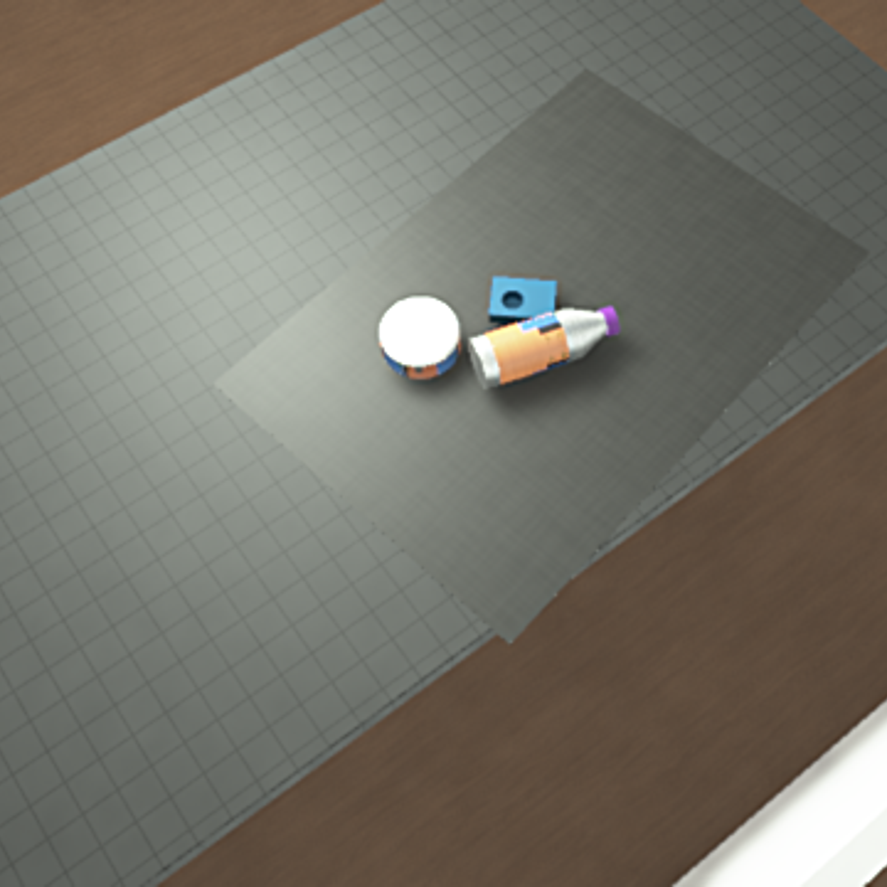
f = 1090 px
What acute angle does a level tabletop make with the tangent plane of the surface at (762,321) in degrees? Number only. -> 0
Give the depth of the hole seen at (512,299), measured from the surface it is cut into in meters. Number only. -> 0.015
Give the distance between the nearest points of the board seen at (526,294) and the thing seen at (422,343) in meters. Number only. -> 0.037
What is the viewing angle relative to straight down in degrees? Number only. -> 27
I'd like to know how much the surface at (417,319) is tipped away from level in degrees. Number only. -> 0
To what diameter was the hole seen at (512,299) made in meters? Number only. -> 0.025
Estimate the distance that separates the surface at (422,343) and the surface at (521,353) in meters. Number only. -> 0.105
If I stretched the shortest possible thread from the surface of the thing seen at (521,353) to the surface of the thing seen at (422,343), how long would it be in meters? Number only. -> 0.011
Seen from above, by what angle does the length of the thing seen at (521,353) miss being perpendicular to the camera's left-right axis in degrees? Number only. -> 75
